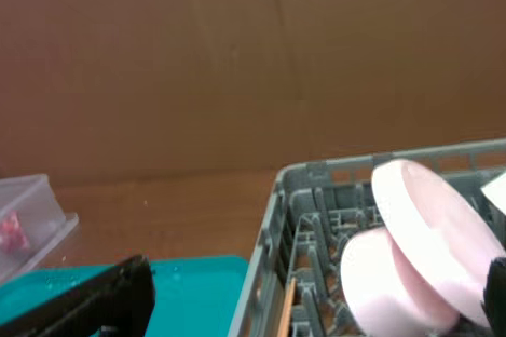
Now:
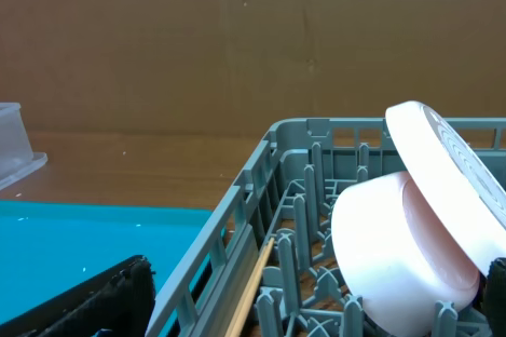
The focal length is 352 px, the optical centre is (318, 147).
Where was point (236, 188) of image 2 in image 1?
[260, 249]
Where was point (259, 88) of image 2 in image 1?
[258, 126]
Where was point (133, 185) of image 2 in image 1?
[161, 235]
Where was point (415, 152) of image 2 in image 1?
[397, 220]
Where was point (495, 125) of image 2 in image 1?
[469, 151]
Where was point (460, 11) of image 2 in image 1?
[429, 40]
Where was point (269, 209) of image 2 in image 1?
[285, 248]
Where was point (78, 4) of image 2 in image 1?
[82, 73]
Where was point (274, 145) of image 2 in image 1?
[282, 192]
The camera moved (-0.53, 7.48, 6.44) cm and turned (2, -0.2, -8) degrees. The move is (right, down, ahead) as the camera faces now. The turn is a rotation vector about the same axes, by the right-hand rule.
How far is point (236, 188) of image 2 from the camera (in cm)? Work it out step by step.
Match in image 1: (260, 249)
Lens distortion: small
Corrected for the turn = (260, 249) rotated by (-2, 0.2, 8) degrees = (246, 253)
Parallax in y = 253 - 188 = 65 px
Pixels from centre = 253 - 147 = 106 px
Depth = (focal length * move down - pixels from centre * move ahead) / parallax = (352 * 7.48 - 106 * 6.44) / 65 = (2632.96 - 682.64) / 65 = 1950.32 / 65 = 30.0 cm
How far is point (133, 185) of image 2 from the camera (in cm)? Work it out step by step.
Match in image 1: (161, 235)
Lens distortion: small
Corrected for the turn = (161, 235) rotated by (-2, 0.2, 8) degrees = (150, 225)
Parallax in y = 225 - 185 = 40 px
Pixels from centre = 225 - 147 = 78 px
Depth = (focal length * move down - pixels from centre * move ahead) / parallax = (352 * 7.48 - 78 * 6.44) / 40 = (2632.96 - 502.32) / 40 = 2130.64 / 40 = 53.3 cm
